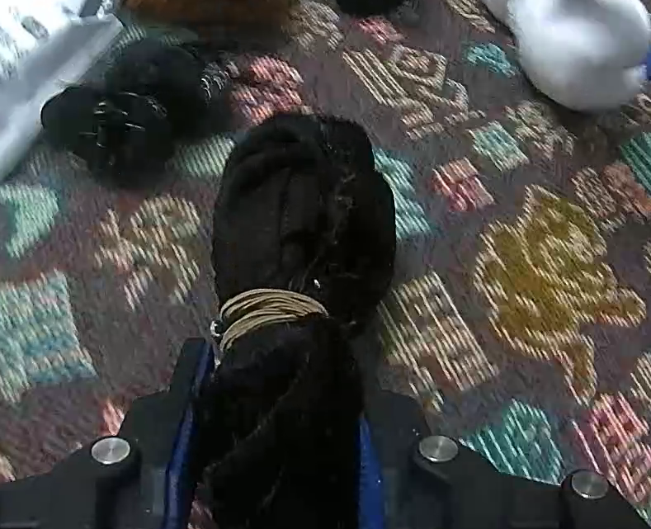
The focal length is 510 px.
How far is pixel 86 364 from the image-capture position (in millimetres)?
135

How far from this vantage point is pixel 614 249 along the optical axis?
196mm

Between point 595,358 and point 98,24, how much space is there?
8.74 inches

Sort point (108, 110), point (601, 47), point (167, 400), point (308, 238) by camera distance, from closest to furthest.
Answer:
point (167, 400)
point (308, 238)
point (108, 110)
point (601, 47)

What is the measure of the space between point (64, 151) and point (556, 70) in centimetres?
21.7

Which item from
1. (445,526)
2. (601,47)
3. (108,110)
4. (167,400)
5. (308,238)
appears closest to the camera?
(445,526)

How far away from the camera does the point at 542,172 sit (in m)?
0.210

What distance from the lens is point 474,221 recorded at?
0.619 feet

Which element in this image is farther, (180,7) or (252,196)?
(180,7)

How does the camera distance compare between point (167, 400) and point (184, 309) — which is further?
point (184, 309)

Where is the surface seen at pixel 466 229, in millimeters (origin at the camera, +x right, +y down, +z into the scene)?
(53, -13, 186)

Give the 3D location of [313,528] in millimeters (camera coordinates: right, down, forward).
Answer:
(-1, 55, 95)

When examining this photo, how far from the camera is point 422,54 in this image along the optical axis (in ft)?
0.779

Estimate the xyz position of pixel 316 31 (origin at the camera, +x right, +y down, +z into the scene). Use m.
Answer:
(-0.003, -0.114, 0.232)

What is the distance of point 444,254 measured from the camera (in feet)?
0.586

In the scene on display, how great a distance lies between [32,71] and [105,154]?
1.72 inches

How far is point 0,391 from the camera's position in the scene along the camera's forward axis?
125 mm

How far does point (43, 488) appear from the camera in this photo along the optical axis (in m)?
0.069

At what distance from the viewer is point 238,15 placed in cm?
21.1

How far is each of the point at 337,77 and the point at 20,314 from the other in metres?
0.163

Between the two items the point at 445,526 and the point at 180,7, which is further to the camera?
the point at 180,7

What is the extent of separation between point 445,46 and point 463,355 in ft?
0.548
